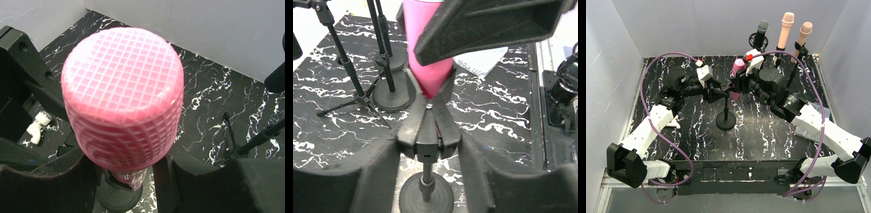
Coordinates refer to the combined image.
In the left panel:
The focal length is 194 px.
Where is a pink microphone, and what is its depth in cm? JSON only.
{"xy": [123, 93], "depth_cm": 5.7}
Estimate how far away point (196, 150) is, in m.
0.488
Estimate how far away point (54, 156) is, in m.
0.500
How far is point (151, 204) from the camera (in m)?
0.433
